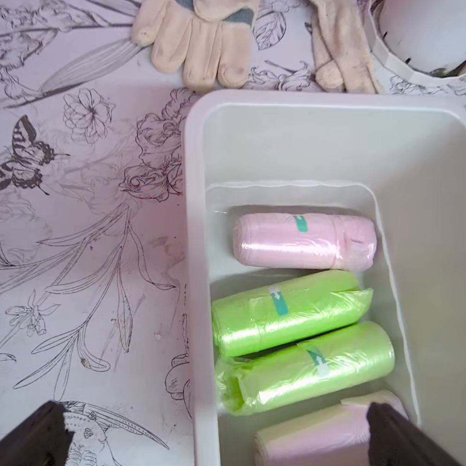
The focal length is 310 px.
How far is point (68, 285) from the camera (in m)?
0.30
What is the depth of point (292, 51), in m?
0.39
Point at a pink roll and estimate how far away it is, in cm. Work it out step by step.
Location: (304, 241)
Endpoints: (232, 237), (377, 244)
Size in pixels = √((377 - 232)² + (244 - 237)²) = 145 px
Actual size ≈ 13.7 cm
Depth = focal length × actual size / size in pixels = 310 × 13.7 / 145 = 29.3 cm
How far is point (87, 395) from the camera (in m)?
0.28
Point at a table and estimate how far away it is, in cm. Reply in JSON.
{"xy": [29, 260], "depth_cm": 29.7}
